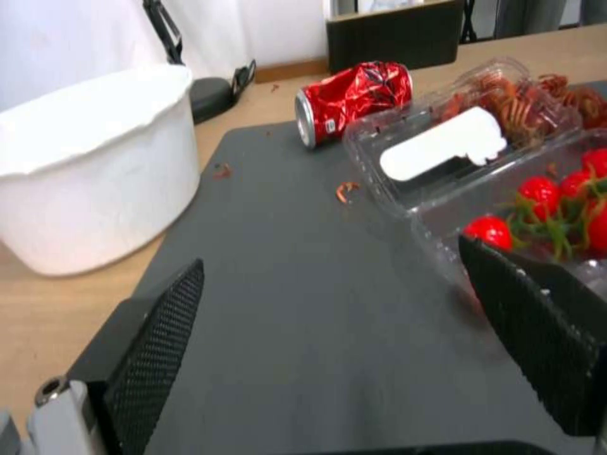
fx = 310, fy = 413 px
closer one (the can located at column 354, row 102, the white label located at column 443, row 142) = white label
